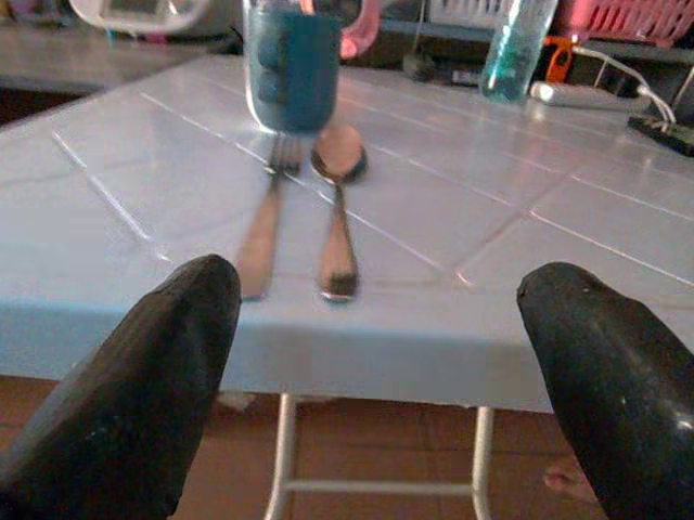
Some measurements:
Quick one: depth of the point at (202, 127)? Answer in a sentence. The depth is 368 mm.
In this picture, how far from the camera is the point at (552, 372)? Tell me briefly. Looks like 87 mm.
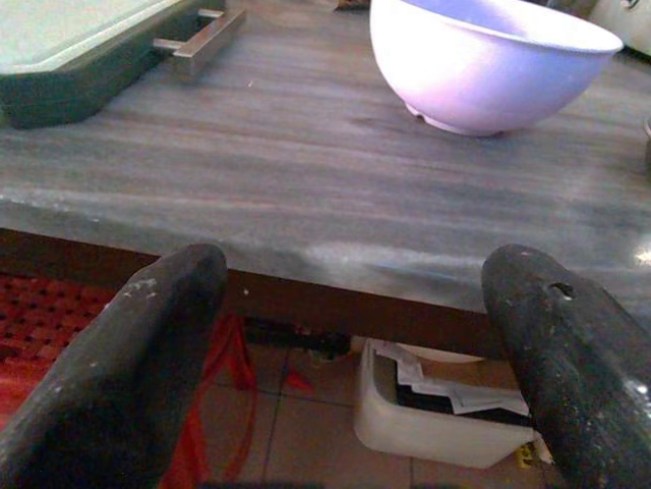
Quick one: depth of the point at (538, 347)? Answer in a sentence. The depth is 75 mm.
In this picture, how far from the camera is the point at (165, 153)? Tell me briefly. Looks like 176 mm.
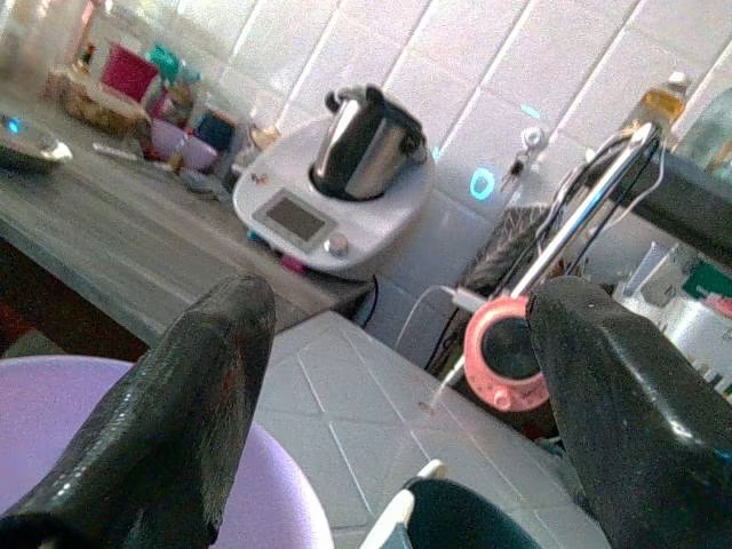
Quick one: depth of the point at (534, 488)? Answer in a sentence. The depth is 501 mm.
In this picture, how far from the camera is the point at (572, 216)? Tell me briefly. Looks like 634 mm.
